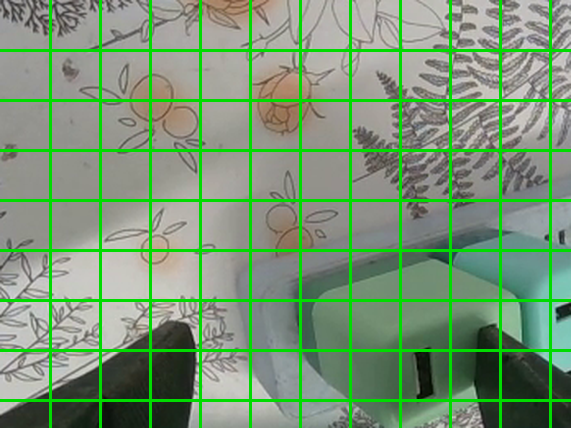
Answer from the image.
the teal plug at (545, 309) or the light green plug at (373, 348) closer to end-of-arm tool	the light green plug
